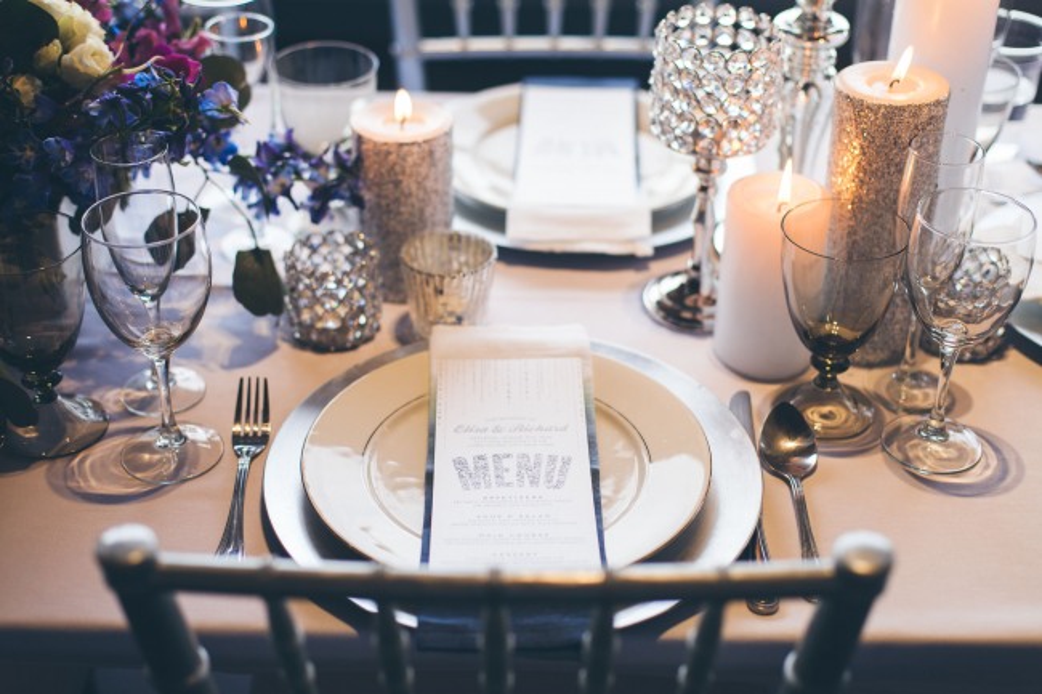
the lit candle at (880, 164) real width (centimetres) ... 7.8
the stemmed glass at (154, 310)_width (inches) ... 2.8
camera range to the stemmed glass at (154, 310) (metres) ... 1.242
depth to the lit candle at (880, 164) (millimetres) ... 1282
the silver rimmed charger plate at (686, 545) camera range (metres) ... 1.174
